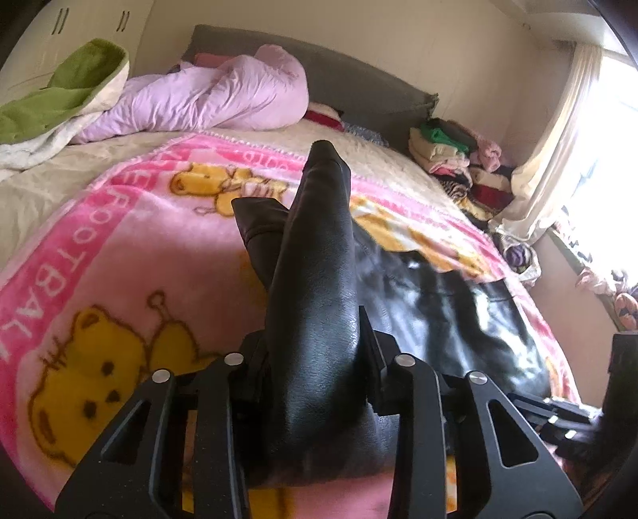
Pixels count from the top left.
<question>Tell me the distance from the viewpoint to the surface at (441, 157). Give it in metres. Digits only.</question>
<answer>1.44</answer>
<question>What's the depth to the surface at (309, 113), in metres? Digits only.</question>
<answer>1.44</answer>
<question>How much distance lies between the surface at (296, 117) and the surface at (483, 99), point to point, in metres? Digits only.</question>
<answer>2.10</answer>
<question>Is the surface at (371, 119) more distant from the camera than 4 m? Yes or no?</question>
<answer>no</answer>
<question>From where this photo was taken, how far away is the surface at (232, 300), in metres? Digits only.</question>
<answer>0.22</answer>
<question>please estimate depth for the surface at (296, 117)
Give it in metres. Digits only.</question>
<answer>1.00</answer>
